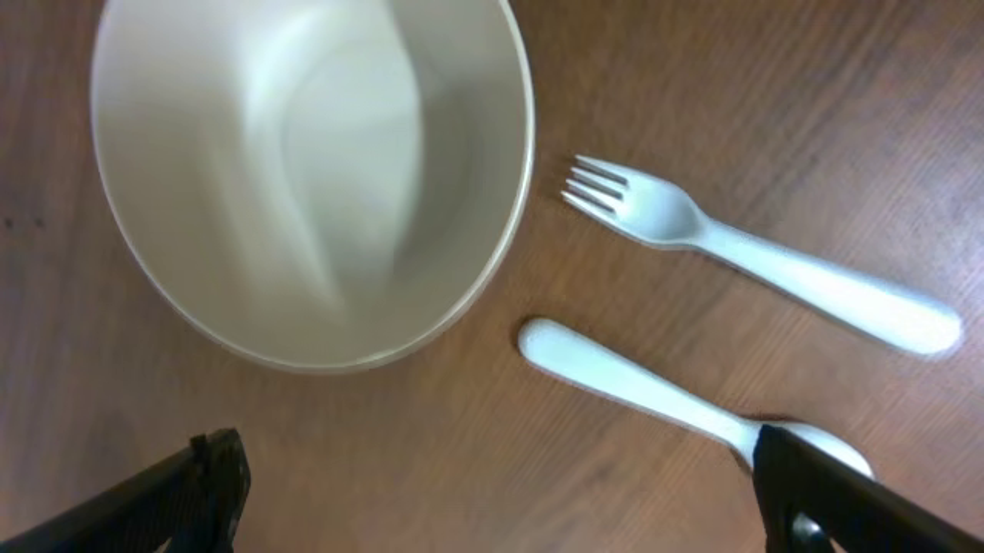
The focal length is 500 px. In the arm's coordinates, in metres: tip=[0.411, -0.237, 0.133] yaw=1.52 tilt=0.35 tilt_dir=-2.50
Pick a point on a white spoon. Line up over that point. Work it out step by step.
White spoon: at (558, 351)
Spot straight below the gripper: (557, 303)
Gap right in the picture ≈ 0.002 m
Gap up in the picture ≈ -0.021 m
Picture right, in the arm's axes = (cos(yaw), sin(yaw)) = (cos(1.52), sin(1.52)) = (0.051, 0.999)
Picture up, in the arm's axes = (-sin(yaw), cos(yaw)) = (-0.999, 0.051)
Move = gap right × picture right + gap up × picture up = 0.002 × (0.051, 0.999) + (-0.021) × (-0.999, 0.051) = (0.021, 0.001) m
New position = tip + move = (0.411, -0.237) + (0.021, 0.001) = (0.432, -0.236) m
Distance to move = √(0.021² + 0.001²) = 0.021 m
Already lined up (within 0.02 m)? 0.021 ≥ 0.02, so no
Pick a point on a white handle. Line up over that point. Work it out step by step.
White handle: at (903, 317)
Spot straight below the gripper: (557, 303)
Gap right in the picture ≈ 0.135 m
Gap up in the picture ≈ 0.004 m
Picture right, in the arm's axes = (cos(yaw), sin(yaw)) = (cos(1.52), sin(1.52)) = (0.051, 0.999)
Picture up, in the arm's axes = (-sin(yaw), cos(yaw)) = (-0.999, 0.051)
Move = gap right × picture right + gap up × picture up = 0.135 × (0.051, 0.999) + 0.004 × (-0.999, 0.051) = (0.003, 0.135) m
New position = tip + move = (0.411, -0.237) + (0.003, 0.135) = (0.414, -0.102) m
Distance to move = √(0.003² + 0.135²) = 0.135 m
Already lined up (within 0.02 m)? 0.135 ≥ 0.02, so no
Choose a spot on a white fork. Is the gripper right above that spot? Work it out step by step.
White fork: at (631, 200)
Spot straight below the gripper: (557, 303)
Gap right in the picture ≈ 0.030 m
Gap up in the picture ≈ 0.048 m
Picture right, in the arm's axes = (cos(yaw), sin(yaw)) = (cos(1.52), sin(1.52)) = (0.051, 0.999)
Picture up, in the arm's axes = (-sin(yaw), cos(yaw)) = (-0.999, 0.051)
Move = gap right × picture right + gap up × picture up = 0.030 × (0.051, 0.999) + 0.048 × (-0.999, 0.051) = (-0.046, 0.032) m
New position = tip + move = (0.411, -0.237) + (-0.046, 0.032) = (0.365, -0.205) m
Distance to move = √((-0.046)² + 0.032²) = 0.056 m
Lined up (within 0.02 m)? 0.056 ≥ 0.02, so no
